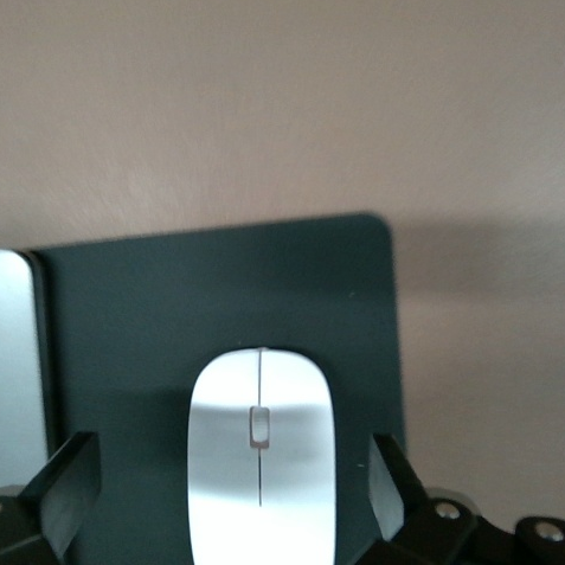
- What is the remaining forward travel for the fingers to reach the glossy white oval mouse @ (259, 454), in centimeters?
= 1.7
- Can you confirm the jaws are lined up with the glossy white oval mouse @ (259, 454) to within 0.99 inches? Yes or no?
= Yes.
